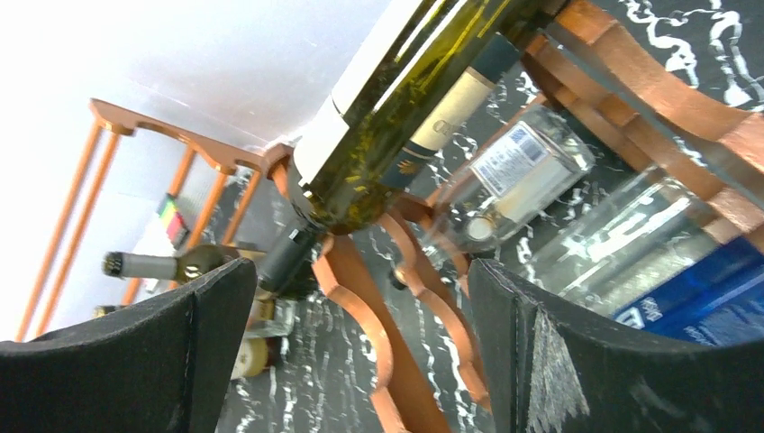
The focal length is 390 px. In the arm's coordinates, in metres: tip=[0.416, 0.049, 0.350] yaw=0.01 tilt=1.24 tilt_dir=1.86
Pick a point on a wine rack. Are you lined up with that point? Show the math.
Wine rack: at (723, 130)
Where the gripper would land, going straight down: (577, 301)
Gap right in the image ≈ 0.119 m
Gap up in the image ≈ 0.051 m
Image right, in the arm's axes = (cos(yaw), sin(yaw)) = (cos(0.01), sin(0.01)) = (1.000, 0.010)
Image up, in the arm's axes = (-sin(yaw), cos(yaw)) = (-0.010, 1.000)
Move = gap right × image right + gap up × image up = 0.119 × (1.000, 0.010) + 0.051 × (-0.010, 1.000) = (0.118, 0.052) m
New position = tip + move = (0.416, 0.049) + (0.118, 0.052) = (0.534, 0.101) m
Distance to move = √(0.118² + 0.052²) = 0.129 m
Lined up (within 0.02 m)? 0.129 ≥ 0.02, so no
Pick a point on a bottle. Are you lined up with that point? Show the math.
Bottle: at (431, 62)
Where the gripper would land, going straight down: (577, 301)
Gap right in the image ≈ 0.014 m (measured in the arm's xy plane; from this camera angle, the point appears left of the landing spot)
Gap up in the image ≈ 0.105 m
Image right, in the arm's axes = (cos(yaw), sin(yaw)) = (cos(0.01), sin(0.01)) = (1.000, 0.010)
Image up, in the arm's axes = (-sin(yaw), cos(yaw)) = (-0.010, 1.000)
Move = gap right × image right + gap up × image up = 0.014 × (1.000, 0.010) + 0.105 × (-0.010, 1.000) = (0.013, 0.105) m
New position = tip + move = (0.416, 0.049) + (0.013, 0.105) = (0.429, 0.154) m
Distance to move = √(0.013² + 0.105²) = 0.106 m
Lined up (within 0.02 m)? 0.106 ≥ 0.02, so no
